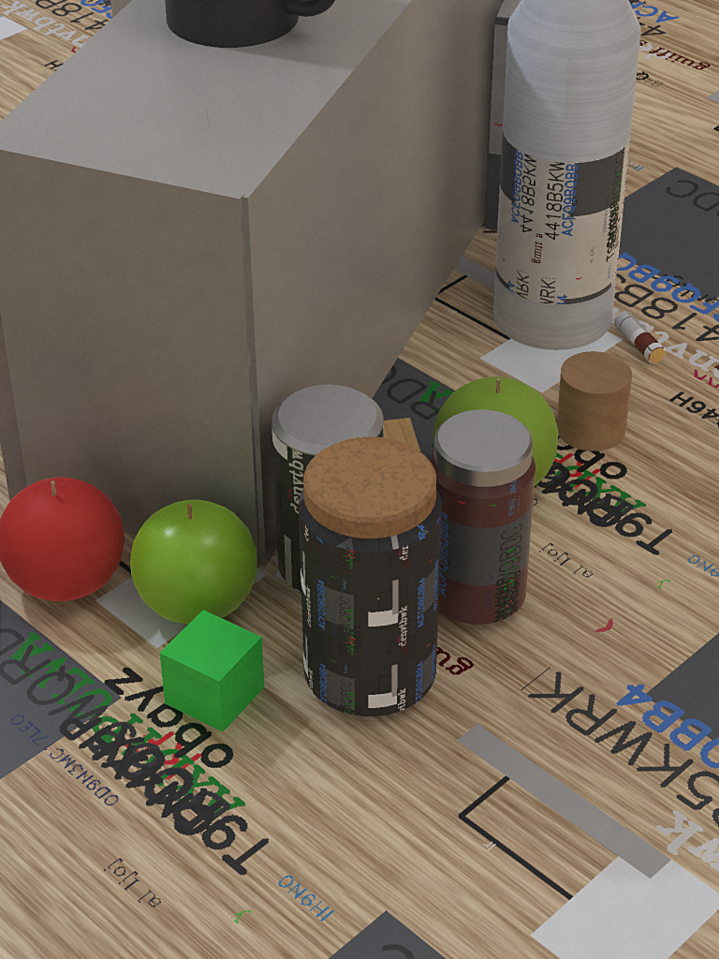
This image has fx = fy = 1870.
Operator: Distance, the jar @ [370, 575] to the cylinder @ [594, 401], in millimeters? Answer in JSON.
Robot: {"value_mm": 299}
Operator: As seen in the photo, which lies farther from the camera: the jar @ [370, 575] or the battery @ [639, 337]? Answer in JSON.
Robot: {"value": "battery"}
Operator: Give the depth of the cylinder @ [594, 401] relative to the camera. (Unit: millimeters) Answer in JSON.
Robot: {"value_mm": 1237}
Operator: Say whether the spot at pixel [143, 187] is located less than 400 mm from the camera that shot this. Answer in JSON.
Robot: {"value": false}
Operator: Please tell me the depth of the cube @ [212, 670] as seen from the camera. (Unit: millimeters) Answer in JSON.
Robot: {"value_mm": 1049}
